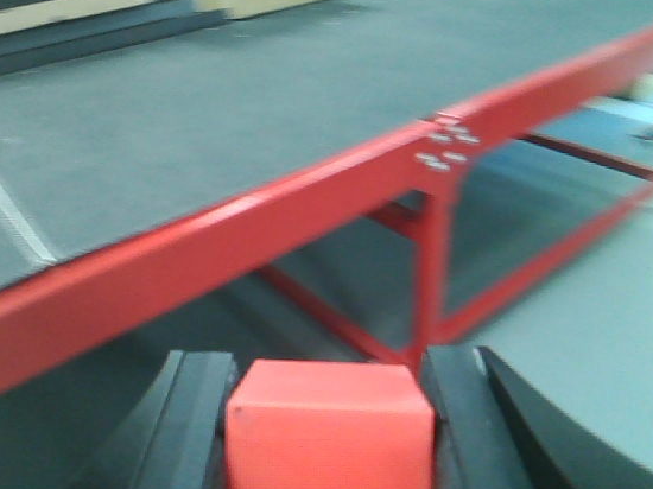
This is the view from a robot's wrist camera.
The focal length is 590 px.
Compare the red block @ (328, 462) with the spot at (49, 210): which one is closer to the camera? -> the red block @ (328, 462)
From the camera, how far is the spot at (475, 402)? -> about 97 mm
From this vantage point, how far off is the spot at (120, 87)? -> about 1160 mm
